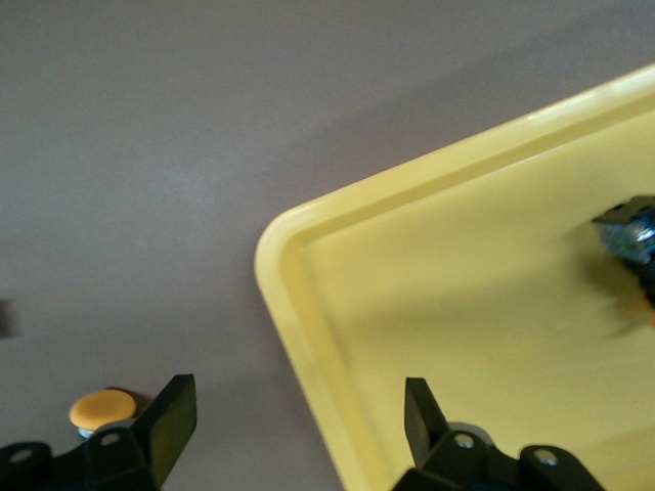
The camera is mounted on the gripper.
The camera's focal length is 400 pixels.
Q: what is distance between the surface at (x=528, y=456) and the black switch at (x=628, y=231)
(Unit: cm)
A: That's roughly 17.0 centimetres.
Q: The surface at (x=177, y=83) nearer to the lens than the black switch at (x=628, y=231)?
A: No
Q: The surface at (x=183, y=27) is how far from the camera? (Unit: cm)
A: That's 25.1 centimetres.
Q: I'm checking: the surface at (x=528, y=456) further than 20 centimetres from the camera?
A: No
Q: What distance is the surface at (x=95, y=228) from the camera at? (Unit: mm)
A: Approximately 275 millimetres.
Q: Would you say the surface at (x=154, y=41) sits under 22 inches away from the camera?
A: Yes
